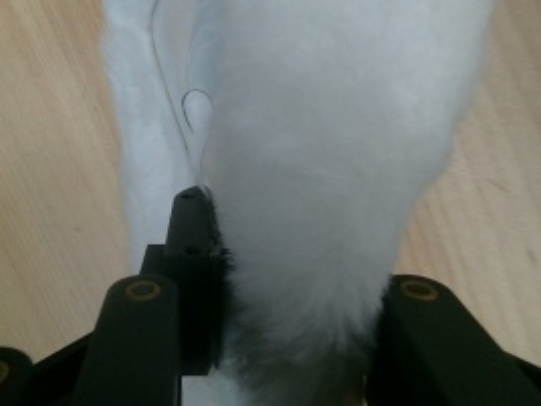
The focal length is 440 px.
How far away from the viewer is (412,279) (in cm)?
8.1

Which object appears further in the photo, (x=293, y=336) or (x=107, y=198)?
(x=107, y=198)

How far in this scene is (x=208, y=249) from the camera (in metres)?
0.082

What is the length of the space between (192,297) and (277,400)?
23mm

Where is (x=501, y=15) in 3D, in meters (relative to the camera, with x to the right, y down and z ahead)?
(0.069, -0.057, 0.140)

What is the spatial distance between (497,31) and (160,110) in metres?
0.109

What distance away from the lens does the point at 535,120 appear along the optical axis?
14.4 centimetres

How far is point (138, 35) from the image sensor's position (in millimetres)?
144

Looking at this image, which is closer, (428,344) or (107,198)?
(428,344)

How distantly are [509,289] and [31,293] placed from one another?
17.9cm

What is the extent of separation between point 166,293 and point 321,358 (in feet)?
0.092

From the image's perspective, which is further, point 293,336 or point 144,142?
point 144,142

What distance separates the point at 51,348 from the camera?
6.96 inches

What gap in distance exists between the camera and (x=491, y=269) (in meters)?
0.153

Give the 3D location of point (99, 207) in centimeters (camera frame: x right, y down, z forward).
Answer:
(-6.6, 0.2, 16.4)

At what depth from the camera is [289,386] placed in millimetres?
76

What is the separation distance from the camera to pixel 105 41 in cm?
15.1

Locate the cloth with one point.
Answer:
(317,138)
